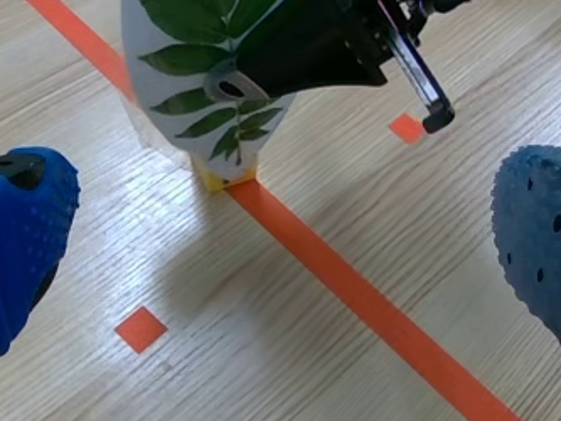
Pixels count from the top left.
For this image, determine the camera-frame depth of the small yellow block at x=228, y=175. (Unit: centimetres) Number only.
38.1

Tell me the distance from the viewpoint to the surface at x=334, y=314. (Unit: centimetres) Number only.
36.5

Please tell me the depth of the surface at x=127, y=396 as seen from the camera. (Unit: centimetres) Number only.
33.0

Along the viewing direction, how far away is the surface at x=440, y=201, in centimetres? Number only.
41.4

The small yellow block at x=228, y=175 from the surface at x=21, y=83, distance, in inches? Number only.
6.8

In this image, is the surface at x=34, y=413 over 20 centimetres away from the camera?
yep

